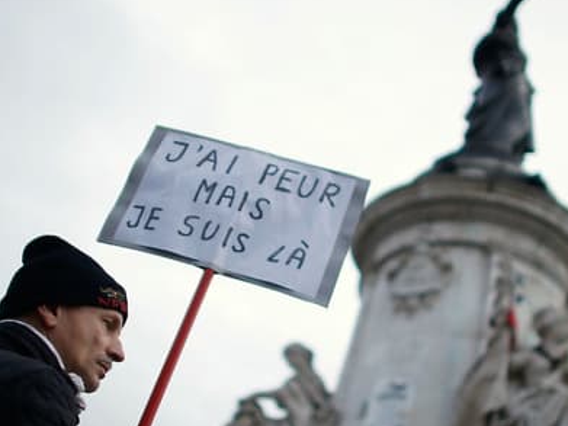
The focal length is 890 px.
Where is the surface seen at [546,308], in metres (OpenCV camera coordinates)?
(3.00, 1.09, 9.98)

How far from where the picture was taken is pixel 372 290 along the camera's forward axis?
1194 centimetres

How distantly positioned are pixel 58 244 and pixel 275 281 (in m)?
1.14

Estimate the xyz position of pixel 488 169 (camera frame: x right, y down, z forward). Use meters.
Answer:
(2.92, -0.62, 12.52)

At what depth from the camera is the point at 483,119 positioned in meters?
13.8

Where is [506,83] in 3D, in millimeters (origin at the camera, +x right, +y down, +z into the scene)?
(3572, -2078, 14129)

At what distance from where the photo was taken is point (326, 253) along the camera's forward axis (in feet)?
11.2

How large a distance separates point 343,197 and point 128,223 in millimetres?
851

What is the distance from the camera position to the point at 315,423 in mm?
10409

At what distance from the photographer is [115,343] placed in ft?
7.64

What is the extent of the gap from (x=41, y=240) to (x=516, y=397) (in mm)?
7462

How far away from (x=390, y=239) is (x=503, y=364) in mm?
3076

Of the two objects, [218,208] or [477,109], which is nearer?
[218,208]

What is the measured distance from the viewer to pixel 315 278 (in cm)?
336

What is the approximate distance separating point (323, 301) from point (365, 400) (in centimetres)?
726

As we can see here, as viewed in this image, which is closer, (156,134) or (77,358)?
(77,358)

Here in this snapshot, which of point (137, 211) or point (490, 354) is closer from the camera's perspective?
point (137, 211)

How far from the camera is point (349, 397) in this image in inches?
417

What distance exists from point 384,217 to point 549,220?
222cm

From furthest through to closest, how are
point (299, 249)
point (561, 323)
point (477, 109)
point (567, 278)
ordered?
point (477, 109) > point (567, 278) > point (561, 323) > point (299, 249)

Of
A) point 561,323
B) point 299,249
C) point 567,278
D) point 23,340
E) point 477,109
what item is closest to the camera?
point 23,340

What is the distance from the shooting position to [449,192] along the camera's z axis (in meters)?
11.5

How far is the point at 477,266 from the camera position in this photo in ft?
36.2
